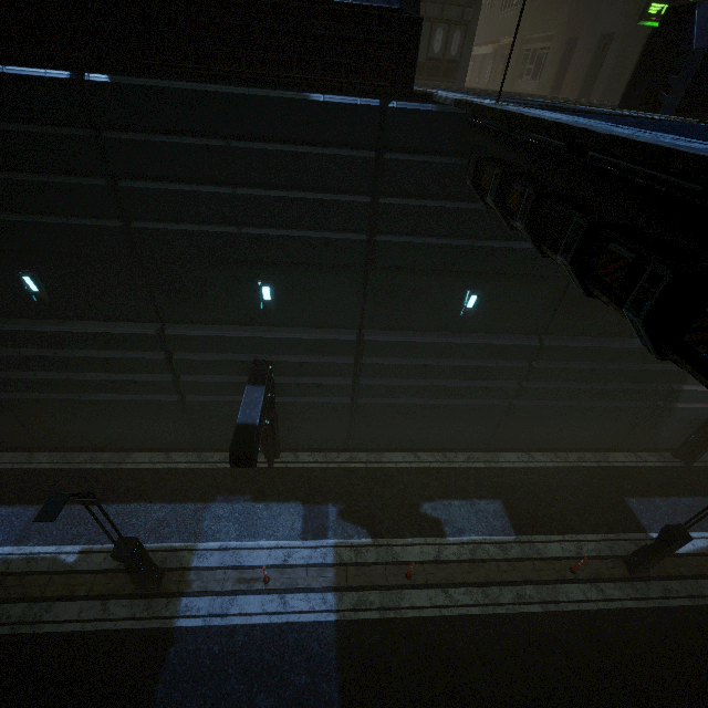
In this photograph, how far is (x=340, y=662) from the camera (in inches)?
373

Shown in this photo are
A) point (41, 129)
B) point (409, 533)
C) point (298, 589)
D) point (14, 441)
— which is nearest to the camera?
point (41, 129)

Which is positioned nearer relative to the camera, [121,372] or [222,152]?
[222,152]

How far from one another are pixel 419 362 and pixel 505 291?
11.1ft

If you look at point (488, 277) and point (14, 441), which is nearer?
point (488, 277)

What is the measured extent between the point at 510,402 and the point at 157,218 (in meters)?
12.9

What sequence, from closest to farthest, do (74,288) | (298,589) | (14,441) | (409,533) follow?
(74,288) < (298,589) < (409,533) < (14,441)

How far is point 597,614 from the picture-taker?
425 inches

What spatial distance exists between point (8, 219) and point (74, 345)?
3.72 m

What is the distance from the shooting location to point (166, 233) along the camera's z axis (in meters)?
8.71

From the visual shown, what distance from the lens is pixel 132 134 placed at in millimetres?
7453

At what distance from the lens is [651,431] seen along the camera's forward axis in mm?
15250

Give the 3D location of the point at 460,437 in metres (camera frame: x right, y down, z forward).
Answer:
(4.46, 3.49, 14.77)

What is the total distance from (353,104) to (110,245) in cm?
670

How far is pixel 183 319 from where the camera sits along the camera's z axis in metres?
10.5

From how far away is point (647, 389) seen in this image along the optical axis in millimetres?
13234

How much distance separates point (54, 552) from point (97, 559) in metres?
1.39

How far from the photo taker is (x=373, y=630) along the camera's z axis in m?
10.1

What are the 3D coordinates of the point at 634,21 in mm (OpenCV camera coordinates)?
(12044, -14277, 15203)

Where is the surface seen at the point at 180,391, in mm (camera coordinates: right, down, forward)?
(-6025, 1290, 12320)

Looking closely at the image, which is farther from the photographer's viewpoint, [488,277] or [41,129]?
[488,277]

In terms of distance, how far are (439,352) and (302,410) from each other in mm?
5326

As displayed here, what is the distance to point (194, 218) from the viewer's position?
8516mm
